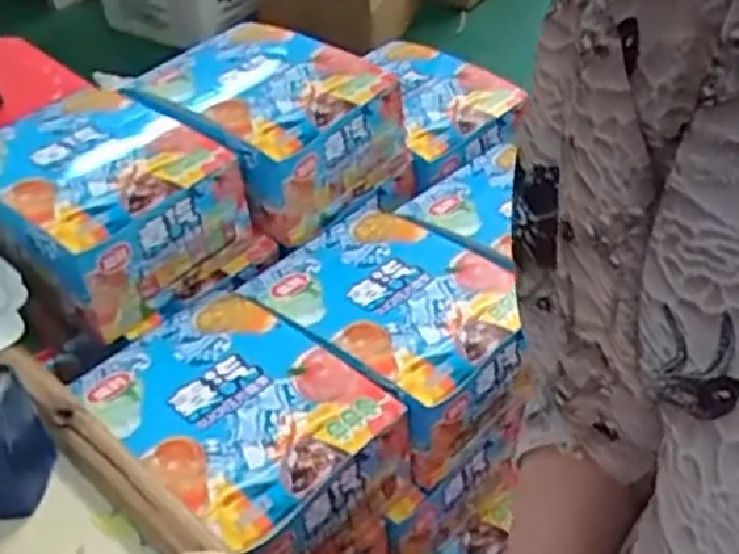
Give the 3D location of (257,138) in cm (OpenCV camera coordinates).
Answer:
(-8.7, -10.8, 72.0)

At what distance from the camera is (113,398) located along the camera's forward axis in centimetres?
62.3

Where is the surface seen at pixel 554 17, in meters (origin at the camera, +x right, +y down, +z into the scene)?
(0.060, -0.084, 0.296)

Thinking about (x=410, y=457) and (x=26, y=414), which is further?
(x=410, y=457)

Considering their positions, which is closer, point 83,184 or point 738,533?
point 738,533

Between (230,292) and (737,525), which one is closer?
(737,525)

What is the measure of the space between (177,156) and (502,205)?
0.875 ft

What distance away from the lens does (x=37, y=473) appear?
0.54 m

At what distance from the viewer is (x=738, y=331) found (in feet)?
0.78

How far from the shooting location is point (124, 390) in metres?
0.63

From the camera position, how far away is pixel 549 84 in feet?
1.05

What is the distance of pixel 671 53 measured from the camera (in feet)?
0.82

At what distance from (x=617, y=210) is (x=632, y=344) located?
0.169ft

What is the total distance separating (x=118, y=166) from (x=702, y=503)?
540 millimetres

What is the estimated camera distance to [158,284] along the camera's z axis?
0.69 metres

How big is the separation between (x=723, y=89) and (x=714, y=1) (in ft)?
0.09

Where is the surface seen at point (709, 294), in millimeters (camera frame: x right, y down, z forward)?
(92, 5, 246)

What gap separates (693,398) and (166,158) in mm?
515

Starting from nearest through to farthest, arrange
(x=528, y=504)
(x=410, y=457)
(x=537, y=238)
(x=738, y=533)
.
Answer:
(x=738, y=533)
(x=537, y=238)
(x=528, y=504)
(x=410, y=457)

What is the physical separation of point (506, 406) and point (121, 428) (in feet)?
0.94

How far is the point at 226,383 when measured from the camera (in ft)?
2.06

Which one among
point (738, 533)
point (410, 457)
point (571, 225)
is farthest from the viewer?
point (410, 457)

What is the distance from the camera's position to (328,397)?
62.2cm
